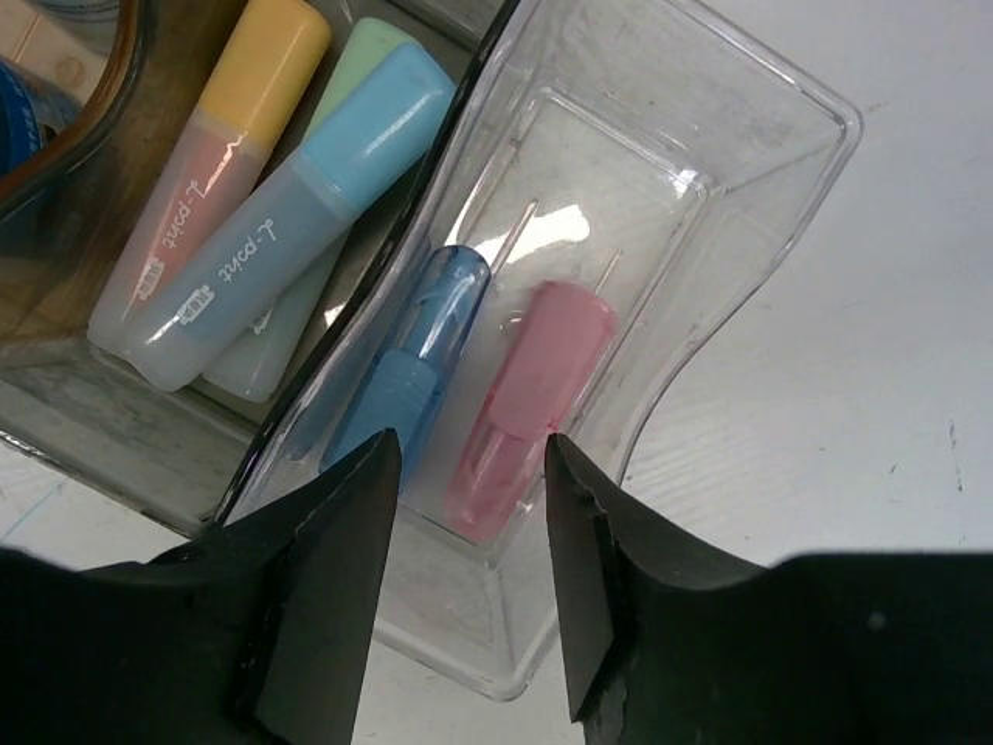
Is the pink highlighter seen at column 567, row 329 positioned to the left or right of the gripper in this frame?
right
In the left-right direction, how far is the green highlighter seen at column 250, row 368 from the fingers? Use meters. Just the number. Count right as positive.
-0.067
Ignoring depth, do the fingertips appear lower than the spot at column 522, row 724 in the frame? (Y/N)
N
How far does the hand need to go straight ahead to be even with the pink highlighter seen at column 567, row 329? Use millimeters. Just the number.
51
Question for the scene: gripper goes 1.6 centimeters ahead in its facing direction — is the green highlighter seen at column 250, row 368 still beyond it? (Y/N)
Y
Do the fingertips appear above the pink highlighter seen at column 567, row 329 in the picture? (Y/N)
N
